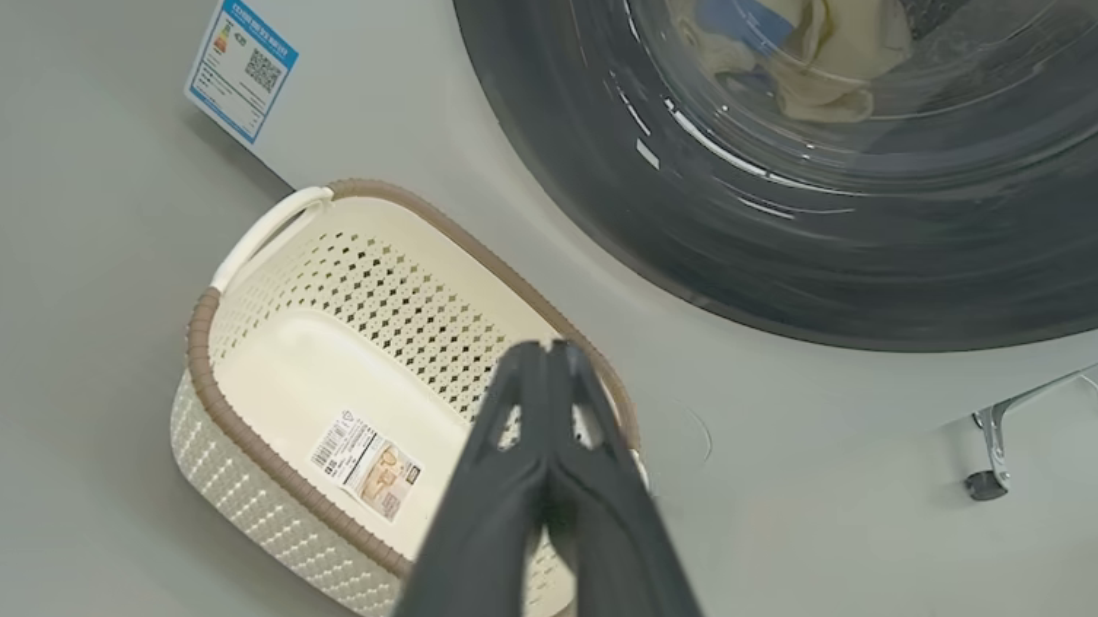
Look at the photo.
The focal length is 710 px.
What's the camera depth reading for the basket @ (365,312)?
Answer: 57.8 centimeters
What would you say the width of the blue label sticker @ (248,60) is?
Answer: 6.9 centimeters
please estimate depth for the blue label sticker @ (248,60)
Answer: 53.9 centimeters
